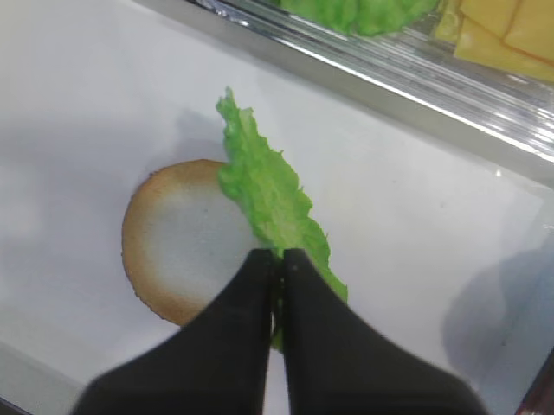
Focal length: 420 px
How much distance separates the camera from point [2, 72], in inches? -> Roughly 10.1 in from the viewpoint.
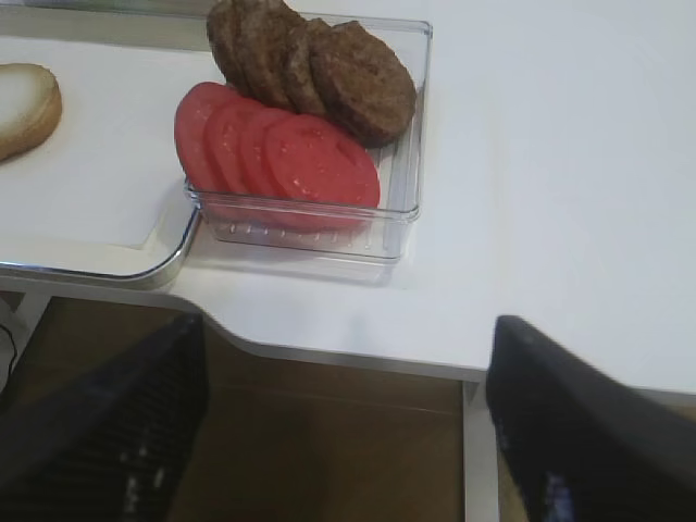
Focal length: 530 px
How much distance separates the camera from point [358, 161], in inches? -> Roughly 14.0 in from the viewpoint.
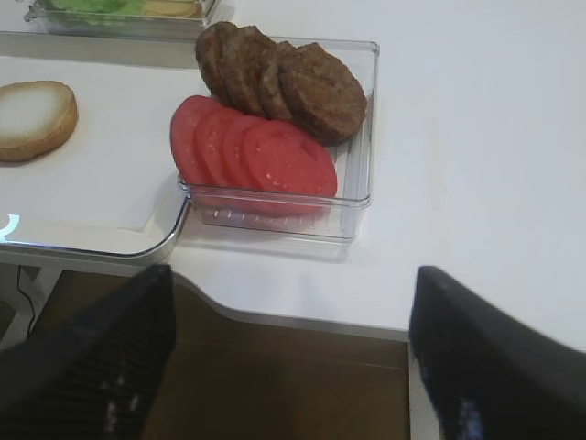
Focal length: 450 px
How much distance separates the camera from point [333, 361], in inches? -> Roughly 44.6 in from the viewpoint.
